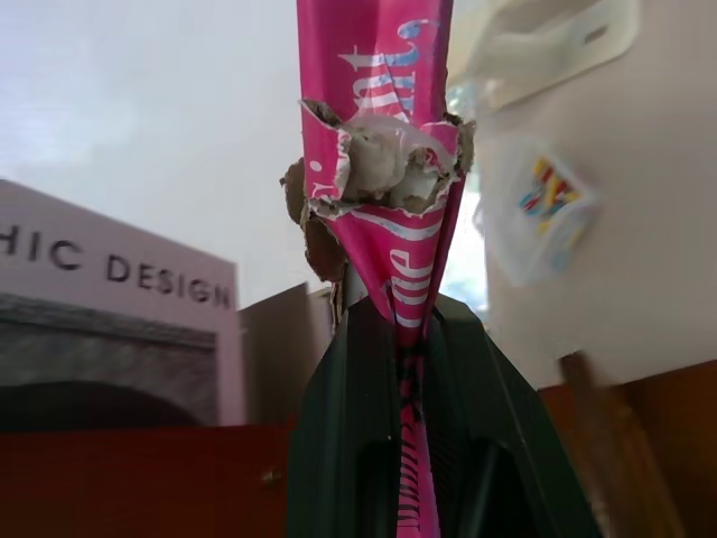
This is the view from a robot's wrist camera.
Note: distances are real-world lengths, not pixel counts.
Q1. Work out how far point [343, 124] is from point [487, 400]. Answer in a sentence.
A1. They're about 4.7 cm apart.

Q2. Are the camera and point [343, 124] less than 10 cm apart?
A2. Yes.

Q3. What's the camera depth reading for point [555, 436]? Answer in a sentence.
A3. I'd say 6.2 cm.

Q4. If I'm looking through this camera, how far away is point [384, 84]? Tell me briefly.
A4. About 6.8 cm from the camera.

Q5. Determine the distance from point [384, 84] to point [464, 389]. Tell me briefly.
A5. Estimated: 4.8 cm.

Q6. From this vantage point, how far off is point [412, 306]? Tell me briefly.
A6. Maybe 7.5 cm.

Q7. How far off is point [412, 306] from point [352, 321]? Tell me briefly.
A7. 1.1 cm or so.

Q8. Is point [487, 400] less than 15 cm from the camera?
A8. Yes.

